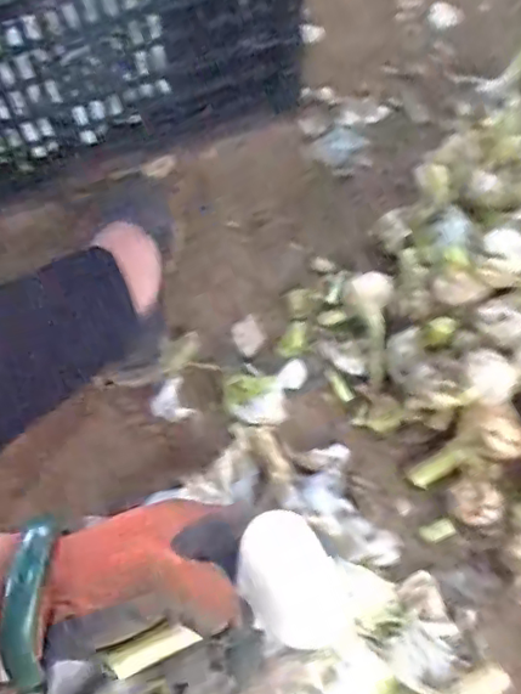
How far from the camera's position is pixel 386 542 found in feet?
1.90

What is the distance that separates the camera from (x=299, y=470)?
0.63 m

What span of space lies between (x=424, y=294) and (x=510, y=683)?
343 millimetres

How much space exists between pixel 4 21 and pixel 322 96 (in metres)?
0.35

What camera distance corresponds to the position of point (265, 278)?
2.397 ft

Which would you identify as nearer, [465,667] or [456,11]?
[465,667]

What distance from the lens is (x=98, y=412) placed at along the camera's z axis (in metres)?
0.66

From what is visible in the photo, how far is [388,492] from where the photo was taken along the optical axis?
0.64 metres

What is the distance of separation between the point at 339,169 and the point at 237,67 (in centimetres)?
14.5

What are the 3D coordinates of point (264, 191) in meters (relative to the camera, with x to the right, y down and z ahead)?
(0.003, -0.164, 0.757)

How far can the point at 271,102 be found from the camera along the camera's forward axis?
2.516 feet

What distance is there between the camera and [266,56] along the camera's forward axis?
0.72 meters

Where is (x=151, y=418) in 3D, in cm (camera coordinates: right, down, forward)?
(-10.4, 6.9, 65.1)

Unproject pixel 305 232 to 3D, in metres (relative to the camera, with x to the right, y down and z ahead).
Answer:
(0.046, -0.117, 0.740)

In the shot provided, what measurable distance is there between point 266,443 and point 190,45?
0.38m

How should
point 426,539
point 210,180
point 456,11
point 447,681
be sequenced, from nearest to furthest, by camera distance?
1. point 447,681
2. point 426,539
3. point 210,180
4. point 456,11

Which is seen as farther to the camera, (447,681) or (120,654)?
(447,681)

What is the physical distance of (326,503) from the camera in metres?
0.59

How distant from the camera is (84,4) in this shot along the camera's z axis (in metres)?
0.59

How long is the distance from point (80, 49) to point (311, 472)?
0.43 meters

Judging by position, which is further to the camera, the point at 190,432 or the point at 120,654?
the point at 190,432

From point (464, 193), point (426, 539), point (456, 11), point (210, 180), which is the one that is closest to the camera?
point (426, 539)

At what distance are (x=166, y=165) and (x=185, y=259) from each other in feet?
0.36
